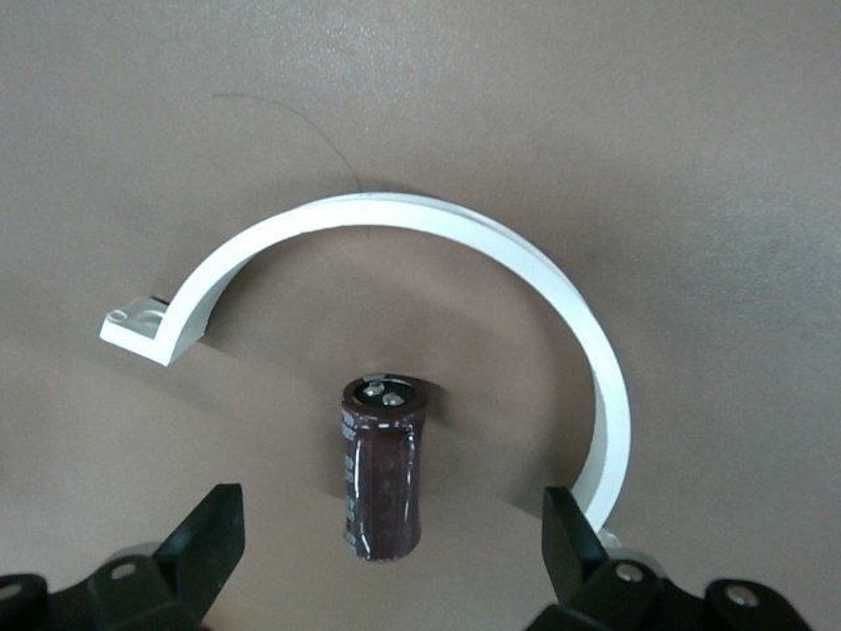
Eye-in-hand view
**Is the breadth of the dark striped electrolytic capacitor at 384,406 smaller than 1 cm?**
No.

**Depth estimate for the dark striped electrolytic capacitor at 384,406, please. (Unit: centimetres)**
17.0 cm.

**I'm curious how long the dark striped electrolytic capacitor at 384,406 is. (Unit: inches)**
2.6 in.

